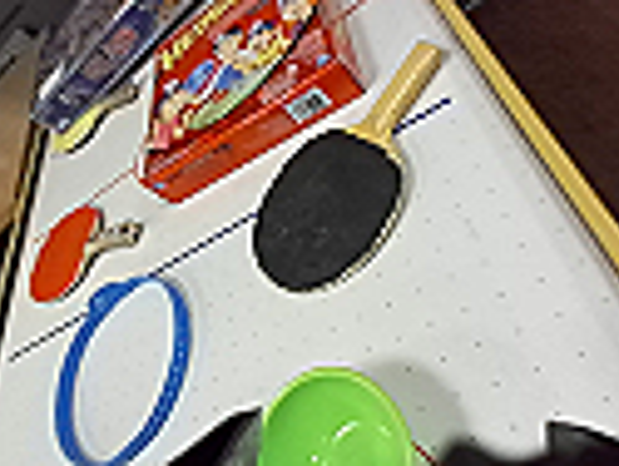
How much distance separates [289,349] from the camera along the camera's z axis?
370 millimetres

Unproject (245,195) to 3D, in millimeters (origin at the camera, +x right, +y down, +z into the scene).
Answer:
(-69, -40, 489)

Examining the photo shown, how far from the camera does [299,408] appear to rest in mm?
299

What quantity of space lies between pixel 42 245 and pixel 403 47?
2.085ft

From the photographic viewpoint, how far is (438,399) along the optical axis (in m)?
0.282

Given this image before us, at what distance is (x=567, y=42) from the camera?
1149 millimetres

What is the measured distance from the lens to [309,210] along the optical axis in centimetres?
40.9

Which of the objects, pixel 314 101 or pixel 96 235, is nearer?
pixel 314 101

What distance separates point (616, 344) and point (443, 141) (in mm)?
196

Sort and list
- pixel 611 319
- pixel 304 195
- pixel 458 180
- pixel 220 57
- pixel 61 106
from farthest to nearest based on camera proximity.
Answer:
1. pixel 61 106
2. pixel 220 57
3. pixel 304 195
4. pixel 458 180
5. pixel 611 319

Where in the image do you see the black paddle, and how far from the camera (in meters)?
[329, 210], 0.394 meters

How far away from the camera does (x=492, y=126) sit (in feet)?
1.120

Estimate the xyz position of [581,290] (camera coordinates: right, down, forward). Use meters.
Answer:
(0.162, 0.034, 0.257)

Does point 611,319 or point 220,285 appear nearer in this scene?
point 611,319

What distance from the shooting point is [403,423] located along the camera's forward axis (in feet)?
0.784

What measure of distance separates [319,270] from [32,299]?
21.26 inches

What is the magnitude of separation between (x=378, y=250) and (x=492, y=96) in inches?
6.10

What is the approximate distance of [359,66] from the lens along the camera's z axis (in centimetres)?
45.9
